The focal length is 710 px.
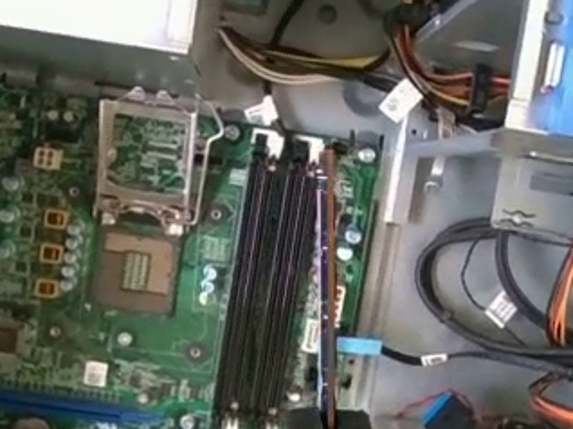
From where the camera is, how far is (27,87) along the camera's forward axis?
1.208 ft

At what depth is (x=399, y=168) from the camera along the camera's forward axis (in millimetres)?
385

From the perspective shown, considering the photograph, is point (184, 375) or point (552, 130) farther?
point (184, 375)

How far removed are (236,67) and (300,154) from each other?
62 millimetres

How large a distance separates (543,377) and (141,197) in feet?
0.793

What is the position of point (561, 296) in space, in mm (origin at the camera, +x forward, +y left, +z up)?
(344, -133, -40)

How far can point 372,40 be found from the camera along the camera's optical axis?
15.17 inches

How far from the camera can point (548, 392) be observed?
400 millimetres

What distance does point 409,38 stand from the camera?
336mm

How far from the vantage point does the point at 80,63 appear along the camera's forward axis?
30.1 cm

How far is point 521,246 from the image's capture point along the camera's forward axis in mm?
397

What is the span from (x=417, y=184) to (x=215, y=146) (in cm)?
11.3

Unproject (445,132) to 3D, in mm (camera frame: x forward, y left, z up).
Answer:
(347, -77, 39)

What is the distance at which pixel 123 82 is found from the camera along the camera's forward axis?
0.344 meters

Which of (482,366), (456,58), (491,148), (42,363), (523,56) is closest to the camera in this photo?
(523,56)

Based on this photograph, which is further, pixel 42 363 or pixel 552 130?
pixel 42 363

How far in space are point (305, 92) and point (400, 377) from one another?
0.553 ft

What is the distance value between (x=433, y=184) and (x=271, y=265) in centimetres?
10.1

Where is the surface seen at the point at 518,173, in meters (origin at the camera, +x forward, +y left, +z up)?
(0.342, -0.110, 0.019)

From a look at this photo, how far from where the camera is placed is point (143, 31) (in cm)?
22.9

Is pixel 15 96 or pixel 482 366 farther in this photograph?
pixel 482 366

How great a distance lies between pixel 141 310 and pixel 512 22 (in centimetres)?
22.9

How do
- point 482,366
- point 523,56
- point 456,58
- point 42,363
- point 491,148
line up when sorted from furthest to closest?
point 482,366, point 42,363, point 456,58, point 491,148, point 523,56
